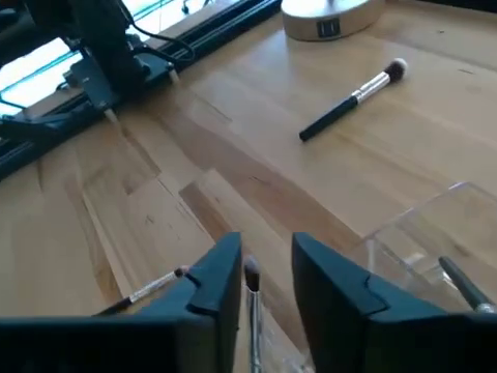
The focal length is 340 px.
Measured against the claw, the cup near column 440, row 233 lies right.
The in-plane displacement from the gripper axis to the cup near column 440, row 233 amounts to 0.13m to the right and 0.06m down.
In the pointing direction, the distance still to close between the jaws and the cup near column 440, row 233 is 0.11m.
